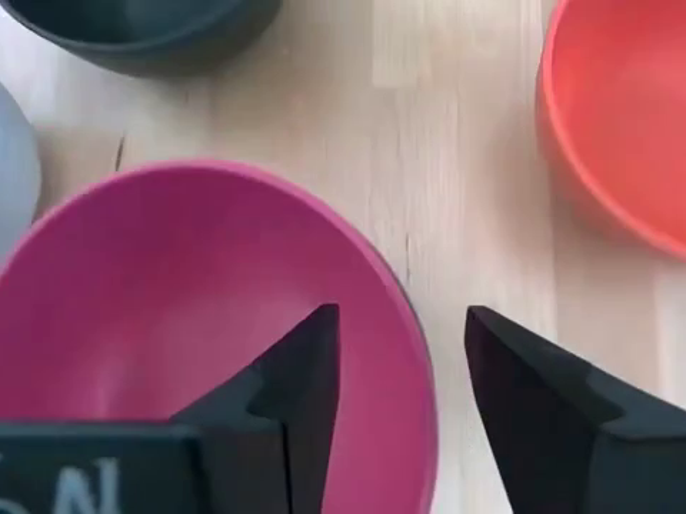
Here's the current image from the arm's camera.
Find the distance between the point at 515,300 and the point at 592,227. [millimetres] 56 mm
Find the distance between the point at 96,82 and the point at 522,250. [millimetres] 257 mm
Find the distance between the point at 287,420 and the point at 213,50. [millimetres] 183 mm
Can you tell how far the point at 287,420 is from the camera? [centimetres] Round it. 6 cm
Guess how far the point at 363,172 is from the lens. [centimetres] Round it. 25 cm
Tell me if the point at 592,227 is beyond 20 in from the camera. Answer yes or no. No
